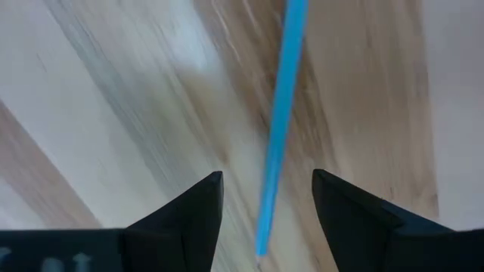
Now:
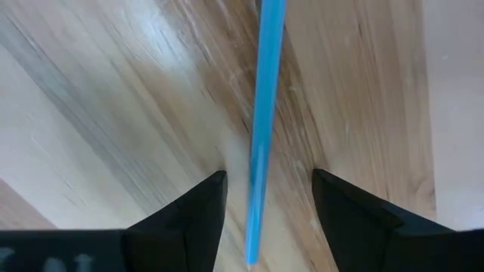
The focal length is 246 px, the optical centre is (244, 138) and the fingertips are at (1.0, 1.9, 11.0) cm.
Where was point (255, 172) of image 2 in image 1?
[269, 166]
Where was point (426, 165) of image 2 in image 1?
[429, 167]
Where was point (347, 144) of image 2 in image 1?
[355, 144]
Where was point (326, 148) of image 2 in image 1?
[335, 147]
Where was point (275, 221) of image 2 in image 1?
[285, 217]
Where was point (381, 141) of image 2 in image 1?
[386, 143]
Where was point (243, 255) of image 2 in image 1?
[253, 245]
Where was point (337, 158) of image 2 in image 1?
[345, 156]
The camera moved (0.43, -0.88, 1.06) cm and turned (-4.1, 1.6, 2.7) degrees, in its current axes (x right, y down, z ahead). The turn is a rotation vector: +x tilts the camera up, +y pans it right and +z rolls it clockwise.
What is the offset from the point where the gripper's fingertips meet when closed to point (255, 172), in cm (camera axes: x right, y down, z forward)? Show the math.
Same point in image 1: (269, 166)
Lens distortion: small
With the camera's turn undone = (269, 166) rotated by (4.1, -1.6, -2.7) degrees = (263, 147)
Disparity in y = 147 - 172 = -25 px
Pixels from centre = 147 - 138 = 9 px
Depth = (focal length × move down - pixels from centre × move ahead) / disparity = (246 × (-0.88) - 9 × 1.06) / (-25) = (-216.48 - 9.54) / (-25) = -226.02 / (-25) = 9.0 cm
Right of the camera = (x - centre x) × depth / focal length = (255 - 244) × 9.0 / 246 = 0.4 cm
Down from the camera = (y - centre y) × depth / focal length = (172 - 138) × 9.0 / 246 = 1.2 cm
Offset = (right, down, depth) - fingertips = (0.4, 1.2, 9.0) - (1.0, 1.9, 11.0) = (-0.6, -0.7, -2.0) cm
If I closed now, would that point be between the fingertips? maybe
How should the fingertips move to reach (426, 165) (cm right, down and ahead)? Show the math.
Same point in image 1: (429, 167)
Lens distortion: small
With the camera's turn undone = (429, 167) rotated by (4.1, -1.6, -2.7) degrees = (418, 141)
Disparity in y = 141 - 165 = -24 px
Pixels from centre = 141 - 138 = 3 px
Depth = (focal length × move down - pixels from centre × move ahead) / disparity = (246 × (-0.88) - 3 × 1.06) / (-24) = (-216.48 - 3.18) / (-24) = -219.66 / (-24) = 9.2 cm
Right of the camera = (x - centre x) × depth / focal length = (426 - 244) × 9.2 / 246 = 6.8 cm
Down from the camera = (y - centre y) × depth / focal length = (165 - 138) × 9.2 / 246 = 1.0 cm
Offset = (right, down, depth) - fingertips = (6.8, 1.0, 9.2) - (1.0, 1.9, 11.0) = (5.8, -0.9, -1.8) cm
If I closed now, would that point be between the fingertips? no
